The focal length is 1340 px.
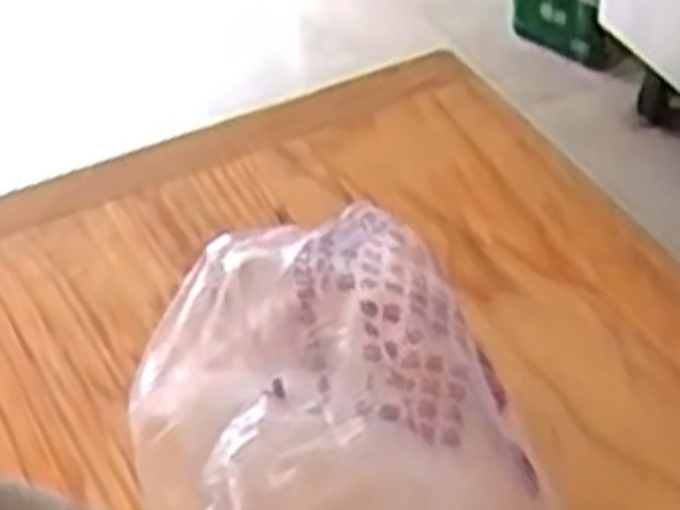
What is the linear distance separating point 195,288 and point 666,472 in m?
0.28

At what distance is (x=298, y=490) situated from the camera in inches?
26.93

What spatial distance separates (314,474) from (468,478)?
7.9 cm

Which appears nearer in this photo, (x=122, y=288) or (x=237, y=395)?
(x=237, y=395)

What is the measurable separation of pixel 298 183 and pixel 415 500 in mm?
386

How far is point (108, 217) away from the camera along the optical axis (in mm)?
1111

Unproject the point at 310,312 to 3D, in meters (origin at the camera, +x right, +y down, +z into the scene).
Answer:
(-0.016, 0.032, 0.742)

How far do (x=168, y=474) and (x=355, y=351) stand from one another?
120mm

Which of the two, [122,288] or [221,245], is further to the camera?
[122,288]

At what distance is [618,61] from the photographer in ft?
8.48

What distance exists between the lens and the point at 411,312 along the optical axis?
72.6 centimetres

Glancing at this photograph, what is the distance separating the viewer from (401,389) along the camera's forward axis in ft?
2.33

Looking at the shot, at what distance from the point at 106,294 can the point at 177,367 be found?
0.683 ft

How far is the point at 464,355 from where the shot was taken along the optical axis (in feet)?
2.31

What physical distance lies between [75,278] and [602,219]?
38.2 centimetres

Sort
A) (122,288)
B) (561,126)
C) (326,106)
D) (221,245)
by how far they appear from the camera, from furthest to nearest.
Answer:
(561,126), (326,106), (122,288), (221,245)

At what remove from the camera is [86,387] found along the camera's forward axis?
93.7 cm

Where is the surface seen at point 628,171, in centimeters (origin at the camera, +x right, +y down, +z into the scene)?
(51.1, -14.9, 237.8)

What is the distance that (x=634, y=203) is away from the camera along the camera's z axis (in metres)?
2.31

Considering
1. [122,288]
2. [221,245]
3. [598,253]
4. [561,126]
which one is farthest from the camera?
[561,126]

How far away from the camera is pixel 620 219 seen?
2.965 feet

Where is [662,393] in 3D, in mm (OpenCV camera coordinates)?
(191, 82, 793)

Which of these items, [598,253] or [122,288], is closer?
[598,253]
